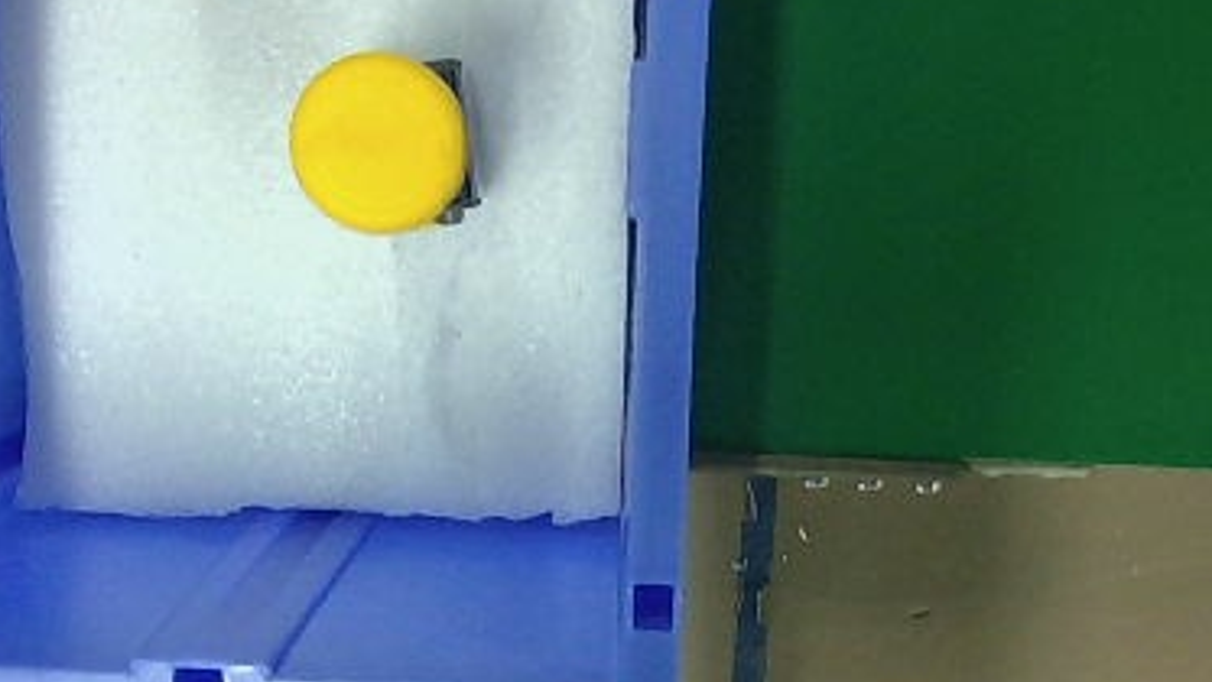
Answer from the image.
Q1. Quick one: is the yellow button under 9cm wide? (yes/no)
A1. yes

